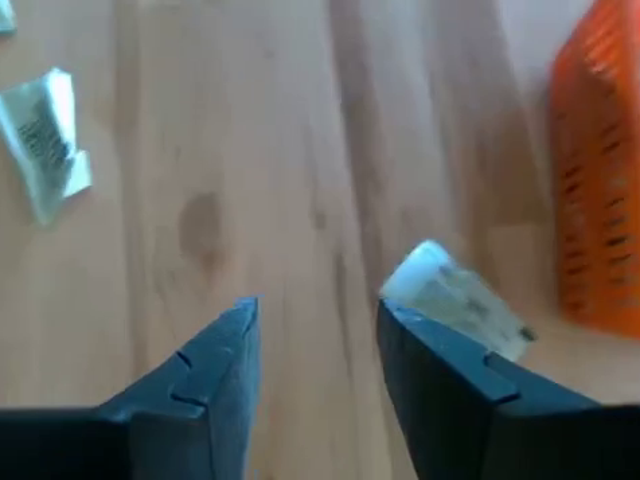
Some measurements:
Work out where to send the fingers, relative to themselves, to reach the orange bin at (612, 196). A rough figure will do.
11 centimeters to the right, 2 centimeters up and 5 centimeters forward

